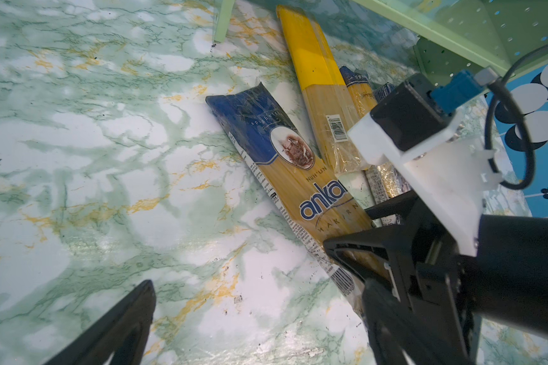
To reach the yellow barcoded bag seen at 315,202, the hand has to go right.
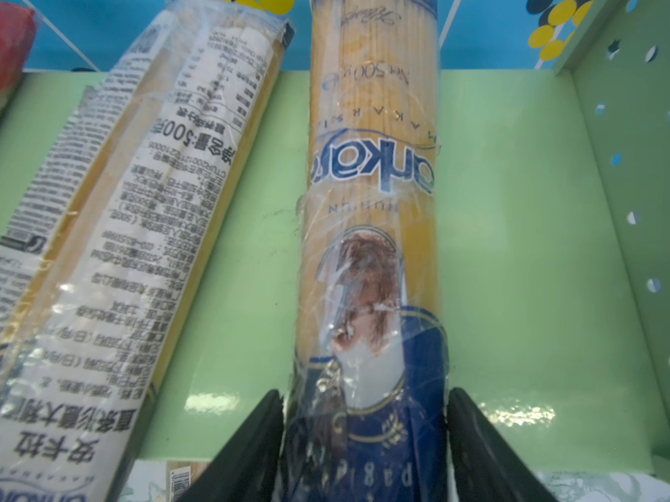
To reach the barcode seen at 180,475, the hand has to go left.
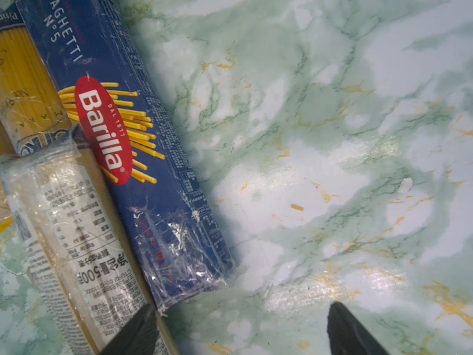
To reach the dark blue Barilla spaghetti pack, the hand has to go left.
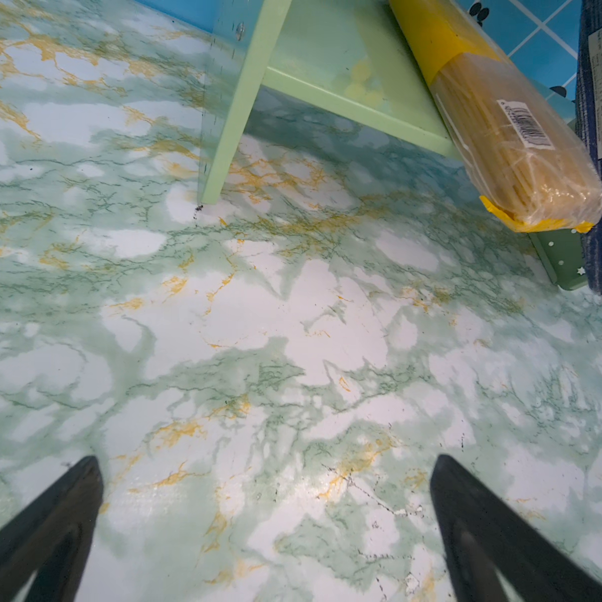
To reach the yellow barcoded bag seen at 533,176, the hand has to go right.
